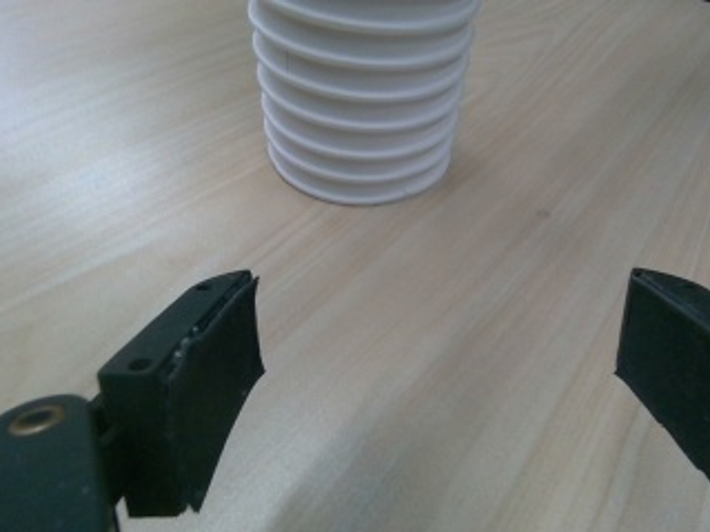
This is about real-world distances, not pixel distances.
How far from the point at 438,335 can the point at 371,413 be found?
0.119 ft

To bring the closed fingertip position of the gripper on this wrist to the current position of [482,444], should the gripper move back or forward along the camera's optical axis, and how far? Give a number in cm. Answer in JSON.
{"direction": "forward", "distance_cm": 2.5}

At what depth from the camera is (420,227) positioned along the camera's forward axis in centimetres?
19.8

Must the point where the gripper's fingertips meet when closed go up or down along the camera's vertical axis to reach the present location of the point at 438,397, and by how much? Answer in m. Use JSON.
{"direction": "down", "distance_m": 0.034}

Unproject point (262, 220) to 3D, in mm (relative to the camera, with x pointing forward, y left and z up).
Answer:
(197, 37, 18)

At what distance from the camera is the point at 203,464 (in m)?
0.07

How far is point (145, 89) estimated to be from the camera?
26.2cm

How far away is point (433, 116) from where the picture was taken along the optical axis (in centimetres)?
18.4

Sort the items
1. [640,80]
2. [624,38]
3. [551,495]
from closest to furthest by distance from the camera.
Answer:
1. [551,495]
2. [640,80]
3. [624,38]

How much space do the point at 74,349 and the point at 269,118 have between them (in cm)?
11.1

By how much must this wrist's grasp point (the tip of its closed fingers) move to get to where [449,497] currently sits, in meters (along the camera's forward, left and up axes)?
(0.016, -0.006, -0.056)

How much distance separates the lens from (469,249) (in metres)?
0.19

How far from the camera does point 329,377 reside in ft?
0.49

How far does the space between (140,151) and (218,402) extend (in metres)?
0.18

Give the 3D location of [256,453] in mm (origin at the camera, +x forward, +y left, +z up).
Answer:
(134, 27, -52)

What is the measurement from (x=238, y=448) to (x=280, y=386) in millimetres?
21

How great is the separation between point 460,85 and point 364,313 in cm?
10.3

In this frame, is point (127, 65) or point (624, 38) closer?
point (127, 65)

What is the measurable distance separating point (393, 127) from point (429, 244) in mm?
48

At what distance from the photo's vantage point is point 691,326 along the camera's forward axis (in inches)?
2.83

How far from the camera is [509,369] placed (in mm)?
154

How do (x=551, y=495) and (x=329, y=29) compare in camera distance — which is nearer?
(x=551, y=495)

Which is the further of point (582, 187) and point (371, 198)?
point (582, 187)

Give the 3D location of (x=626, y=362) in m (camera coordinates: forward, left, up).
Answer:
(0.090, -0.053, -0.019)

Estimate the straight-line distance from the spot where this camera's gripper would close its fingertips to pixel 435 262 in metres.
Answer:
0.07

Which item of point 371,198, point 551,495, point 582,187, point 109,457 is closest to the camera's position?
point 109,457

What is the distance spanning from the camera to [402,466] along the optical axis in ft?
0.43
